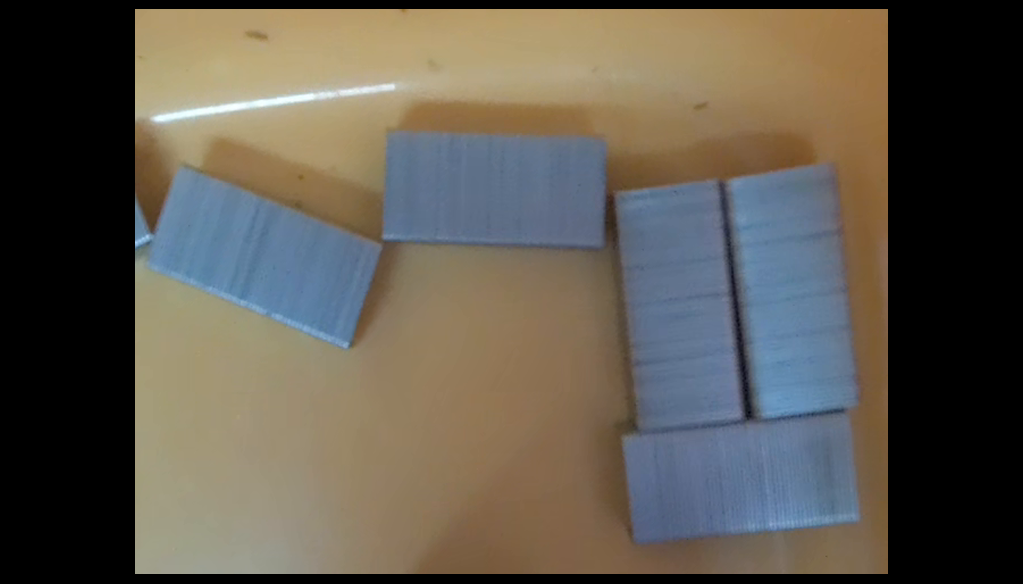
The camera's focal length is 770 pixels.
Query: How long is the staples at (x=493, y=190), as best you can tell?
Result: 26 millimetres end to end.
